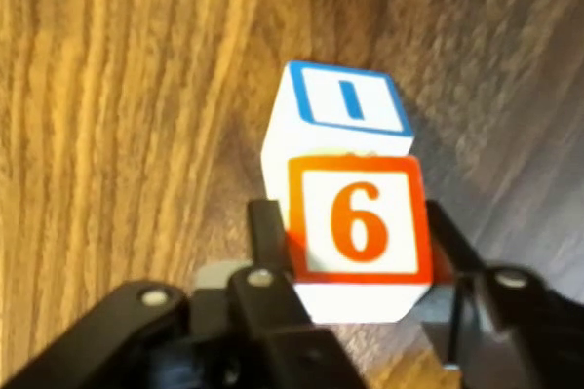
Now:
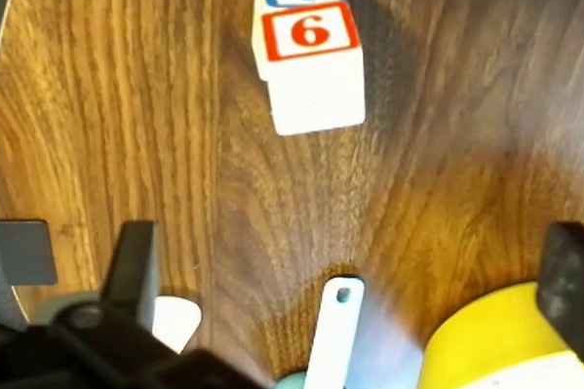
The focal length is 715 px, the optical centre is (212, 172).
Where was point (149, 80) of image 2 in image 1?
[118, 163]
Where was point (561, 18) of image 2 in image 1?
out of view
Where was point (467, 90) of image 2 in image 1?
hidden
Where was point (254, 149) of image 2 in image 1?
hidden
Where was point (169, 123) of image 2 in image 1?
[132, 221]
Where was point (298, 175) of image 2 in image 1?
hidden
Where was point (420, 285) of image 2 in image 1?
out of view
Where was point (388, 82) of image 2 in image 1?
hidden
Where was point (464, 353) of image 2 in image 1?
out of view
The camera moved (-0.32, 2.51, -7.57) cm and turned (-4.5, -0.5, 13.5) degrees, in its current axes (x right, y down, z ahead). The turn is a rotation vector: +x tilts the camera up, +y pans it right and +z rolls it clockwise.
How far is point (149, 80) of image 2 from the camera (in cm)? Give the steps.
Match in image 1: (118, 163)
Lens distortion: small
Corrected for the turn = (118, 163) rotated by (4.5, 0.5, -13.5) degrees = (118, 129)
Shift in y = 129 − 80 = 49 px
Pixels from centre = 129 − 172 = -43 px
Depth = (focal length × move down − pixels from centre × move ahead) ÷ shift = (715 × 2.51 − (-43) × (-7.57)) ÷ 49 = (1794.65 − 325.51) ÷ 49 = 1469.14 ÷ 49 = 30.0 cm
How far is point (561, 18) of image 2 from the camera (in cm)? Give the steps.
Match in image 1: out of view, so can't triangulate
Depth ≈ 28.5 cm
